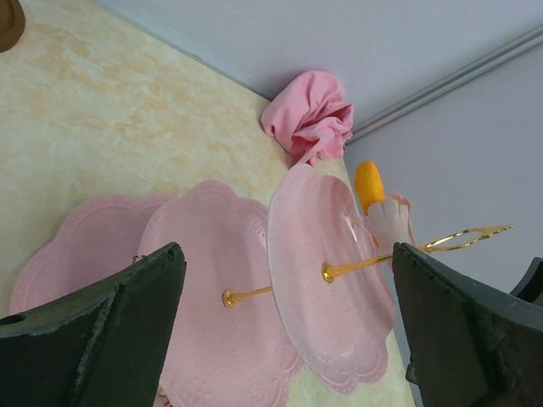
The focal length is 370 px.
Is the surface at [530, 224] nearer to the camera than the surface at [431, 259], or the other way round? The surface at [431, 259]
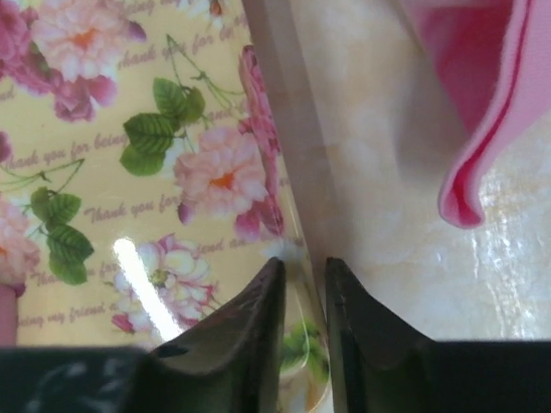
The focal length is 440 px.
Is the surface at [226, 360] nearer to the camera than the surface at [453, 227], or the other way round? The surface at [226, 360]
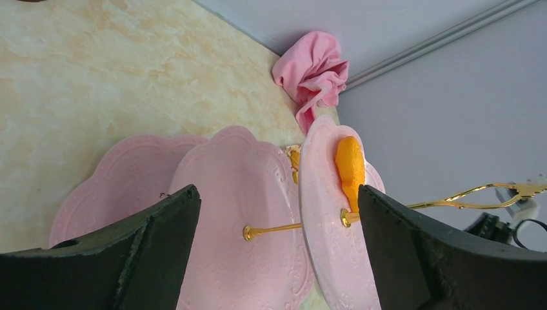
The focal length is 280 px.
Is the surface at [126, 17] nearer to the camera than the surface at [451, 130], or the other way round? The surface at [126, 17]
